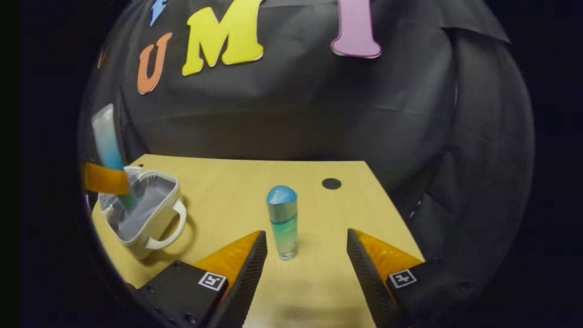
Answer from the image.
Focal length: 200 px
The distance from the camera to pixel (355, 264) is 11.7 centimetres.
Of pixel (196, 86) and pixel (207, 142), the camera is farther from pixel (207, 142).
Ranking pixel (339, 143) and pixel (298, 303) by depth, the farther comes out as pixel (339, 143).
Measured from the camera, pixel (163, 44) is 54.7 centimetres away.
